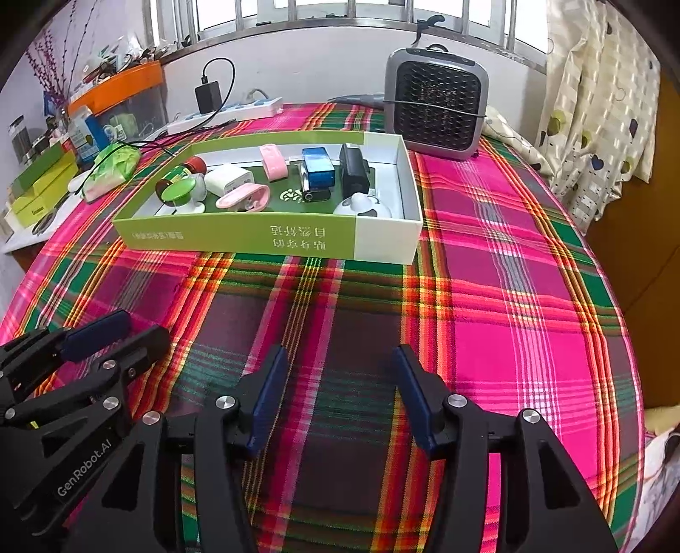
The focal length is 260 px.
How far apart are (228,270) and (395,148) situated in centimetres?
19.6

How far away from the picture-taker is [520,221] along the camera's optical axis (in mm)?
197

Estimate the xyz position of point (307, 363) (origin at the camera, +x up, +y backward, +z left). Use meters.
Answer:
(-0.038, -0.124, 0.015)

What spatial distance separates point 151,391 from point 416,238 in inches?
6.89

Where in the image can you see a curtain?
(595, 106)

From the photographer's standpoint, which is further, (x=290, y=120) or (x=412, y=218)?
(x=290, y=120)

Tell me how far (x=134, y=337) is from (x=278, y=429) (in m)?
0.085

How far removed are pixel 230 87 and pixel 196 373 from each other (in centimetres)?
71.2

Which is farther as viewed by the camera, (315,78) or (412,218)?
(315,78)

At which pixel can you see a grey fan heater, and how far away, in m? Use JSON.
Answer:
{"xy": [438, 102], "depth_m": 0.214}

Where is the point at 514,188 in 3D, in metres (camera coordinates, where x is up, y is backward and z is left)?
(0.113, -0.239, -0.205)

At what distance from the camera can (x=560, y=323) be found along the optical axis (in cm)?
13.0

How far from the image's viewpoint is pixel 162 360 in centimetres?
12.1

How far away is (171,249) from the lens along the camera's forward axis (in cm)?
17.3

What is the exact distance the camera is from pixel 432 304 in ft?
0.469

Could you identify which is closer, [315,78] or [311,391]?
[311,391]

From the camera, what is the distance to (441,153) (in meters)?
0.261

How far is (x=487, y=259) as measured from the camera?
0.165 metres

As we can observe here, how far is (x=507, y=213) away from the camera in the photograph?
0.666 feet
